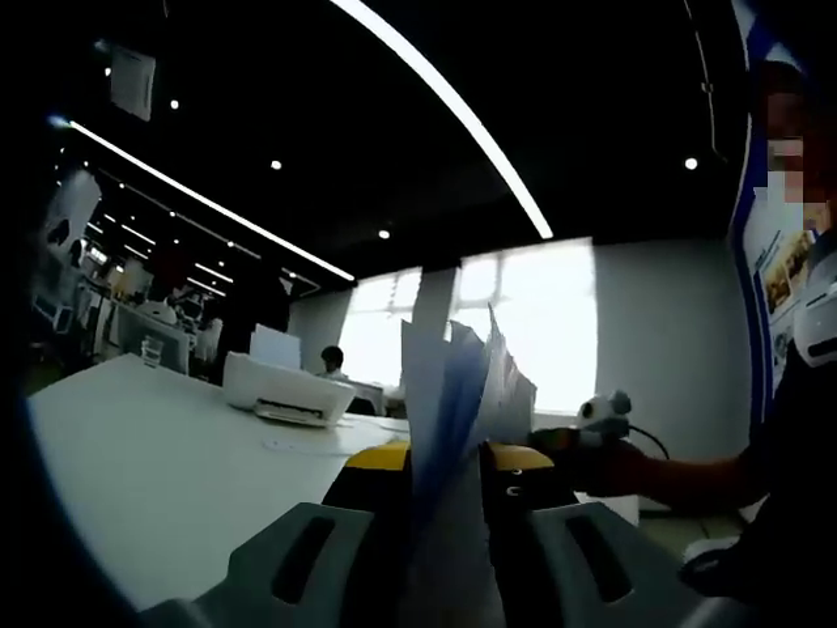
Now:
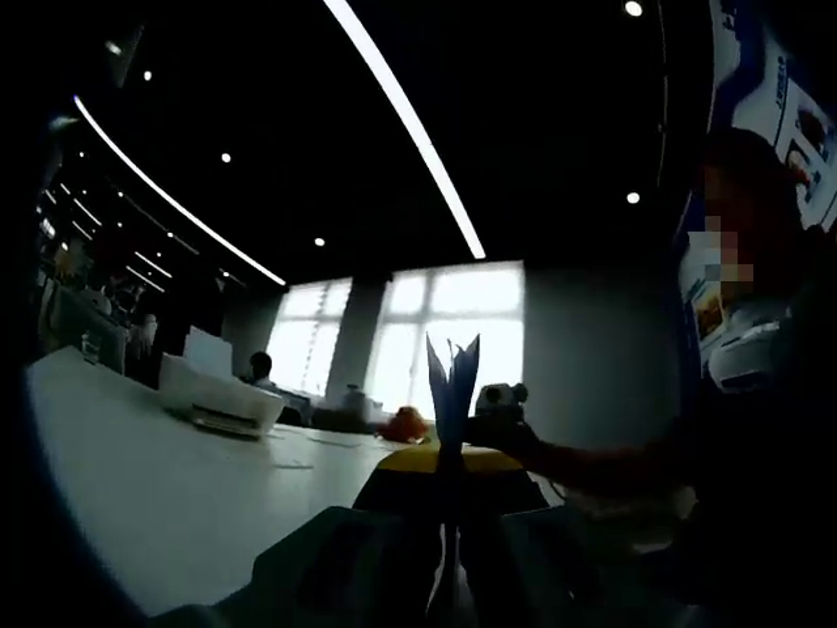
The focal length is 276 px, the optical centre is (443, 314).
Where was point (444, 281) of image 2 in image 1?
[512, 264]
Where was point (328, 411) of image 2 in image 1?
[403, 400]
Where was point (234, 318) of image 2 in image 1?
[303, 315]
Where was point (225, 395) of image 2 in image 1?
[291, 388]
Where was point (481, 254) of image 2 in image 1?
[548, 233]
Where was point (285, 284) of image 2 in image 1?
[354, 279]
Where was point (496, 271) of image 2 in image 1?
[565, 250]
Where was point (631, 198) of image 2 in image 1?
[688, 163]
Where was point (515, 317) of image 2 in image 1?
[588, 296]
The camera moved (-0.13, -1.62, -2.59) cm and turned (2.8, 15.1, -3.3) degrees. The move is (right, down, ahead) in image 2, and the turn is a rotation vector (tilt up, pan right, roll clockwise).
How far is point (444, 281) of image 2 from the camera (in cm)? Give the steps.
Same point in image 1: (512, 264)
Lens distortion: small
Without the rotation = (512, 264) rotated by (-2.8, -15.1, 3.3) degrees = (440, 281)
Parallax in x = 440 - 444 = -4 px, too small to triangulate
Depth ≈ 333.5 cm
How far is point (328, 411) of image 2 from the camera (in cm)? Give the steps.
Same point in image 1: (403, 400)
Lens distortion: too large to triangulate
Depth ≈ 268.9 cm
